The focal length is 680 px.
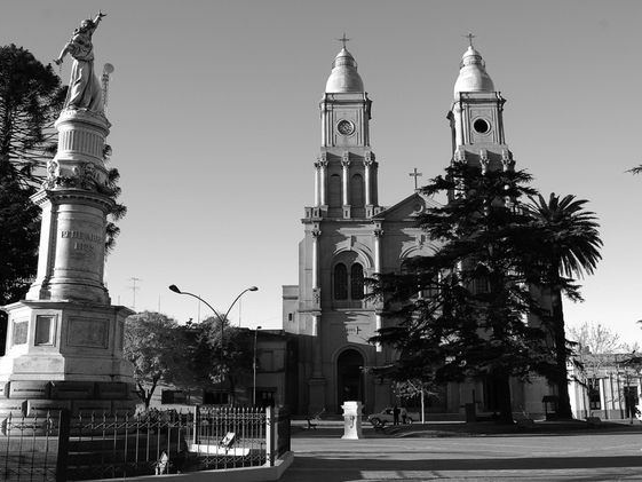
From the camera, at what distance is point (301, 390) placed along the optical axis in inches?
2063

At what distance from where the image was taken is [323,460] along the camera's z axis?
17472 millimetres

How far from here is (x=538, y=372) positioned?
31.0 metres

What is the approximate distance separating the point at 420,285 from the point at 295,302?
25.9 meters

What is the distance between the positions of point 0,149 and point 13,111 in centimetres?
181

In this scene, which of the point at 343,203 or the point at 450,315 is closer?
the point at 450,315

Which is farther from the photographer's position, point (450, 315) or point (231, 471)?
point (450, 315)

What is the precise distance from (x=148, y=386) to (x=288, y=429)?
1681 inches

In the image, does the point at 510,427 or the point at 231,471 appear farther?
the point at 510,427

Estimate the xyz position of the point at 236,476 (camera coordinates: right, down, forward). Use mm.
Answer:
(-1600, 4462, 12929)

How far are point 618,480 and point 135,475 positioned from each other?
899 cm

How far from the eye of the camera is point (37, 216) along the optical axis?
2815 centimetres

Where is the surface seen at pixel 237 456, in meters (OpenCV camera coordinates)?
(-1.81, 4.66, 14.81)

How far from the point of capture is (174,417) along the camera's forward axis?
49.7 ft

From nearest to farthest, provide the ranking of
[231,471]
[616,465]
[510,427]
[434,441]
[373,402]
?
[231,471] < [616,465] < [434,441] < [510,427] < [373,402]

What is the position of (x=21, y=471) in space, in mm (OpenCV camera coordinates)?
(-5335, 4095, 12245)

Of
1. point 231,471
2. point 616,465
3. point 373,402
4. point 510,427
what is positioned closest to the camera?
point 231,471

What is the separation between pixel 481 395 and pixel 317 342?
43.0 ft

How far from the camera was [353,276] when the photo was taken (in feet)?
178

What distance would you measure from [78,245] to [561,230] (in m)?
26.1

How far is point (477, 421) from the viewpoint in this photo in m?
36.1

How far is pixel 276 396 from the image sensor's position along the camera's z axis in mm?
53715

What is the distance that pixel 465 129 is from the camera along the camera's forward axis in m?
57.6
